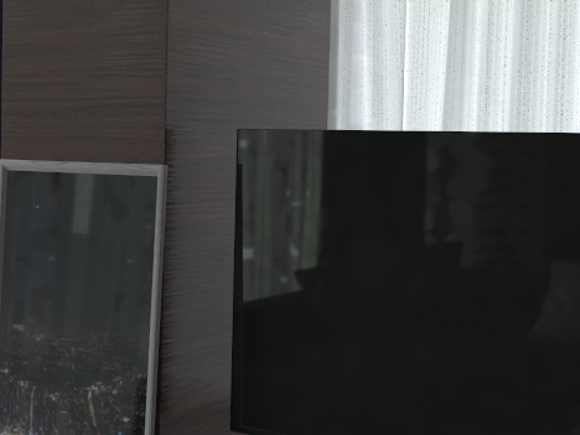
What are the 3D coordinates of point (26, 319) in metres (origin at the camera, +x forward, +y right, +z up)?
(2.61, -0.64, -0.25)

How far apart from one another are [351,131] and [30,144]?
80 centimetres

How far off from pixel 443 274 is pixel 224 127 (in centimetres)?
68

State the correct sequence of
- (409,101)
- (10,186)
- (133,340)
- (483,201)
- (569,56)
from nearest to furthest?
(483,201), (133,340), (10,186), (569,56), (409,101)

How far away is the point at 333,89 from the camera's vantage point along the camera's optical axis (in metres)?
3.91

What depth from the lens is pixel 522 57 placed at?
352 centimetres

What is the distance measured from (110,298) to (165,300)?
13 cm

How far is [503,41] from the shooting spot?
3628 millimetres

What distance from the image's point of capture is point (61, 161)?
2.55 meters

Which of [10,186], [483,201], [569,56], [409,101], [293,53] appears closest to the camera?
[483,201]

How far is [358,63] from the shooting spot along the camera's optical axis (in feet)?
12.6

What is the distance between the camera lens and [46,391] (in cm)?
258

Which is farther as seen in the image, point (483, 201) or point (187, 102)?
point (187, 102)

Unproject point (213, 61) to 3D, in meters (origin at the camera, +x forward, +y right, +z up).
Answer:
(2.58, -0.18, 0.37)

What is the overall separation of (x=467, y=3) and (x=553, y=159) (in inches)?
61.9

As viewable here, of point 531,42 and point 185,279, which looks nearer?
point 185,279

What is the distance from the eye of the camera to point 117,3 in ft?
8.10

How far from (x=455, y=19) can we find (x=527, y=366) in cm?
168

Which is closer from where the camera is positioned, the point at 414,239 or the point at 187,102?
the point at 414,239

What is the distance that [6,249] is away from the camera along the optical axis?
2.64 m

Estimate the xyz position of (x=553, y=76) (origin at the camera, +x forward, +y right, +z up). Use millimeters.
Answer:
(3528, 830, 448)

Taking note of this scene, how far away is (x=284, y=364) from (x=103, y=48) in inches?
32.8

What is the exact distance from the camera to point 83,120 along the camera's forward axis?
2.53m
